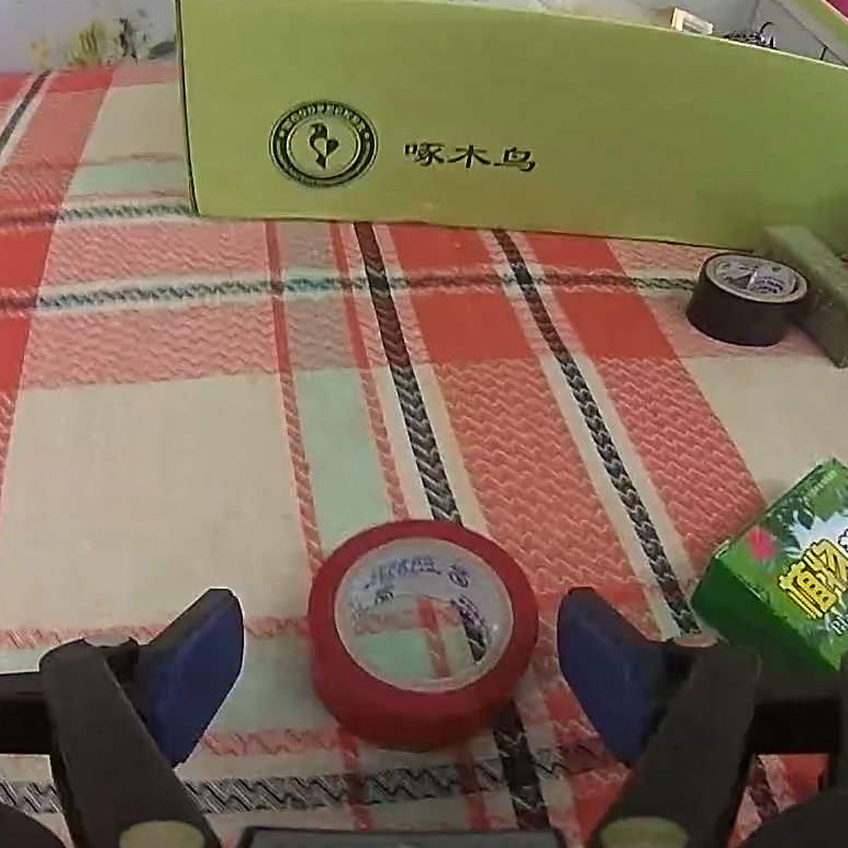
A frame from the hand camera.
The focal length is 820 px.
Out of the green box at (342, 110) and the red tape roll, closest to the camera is the red tape roll.
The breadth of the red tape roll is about 0.046 m.
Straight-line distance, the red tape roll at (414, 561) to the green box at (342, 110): 0.156 m.
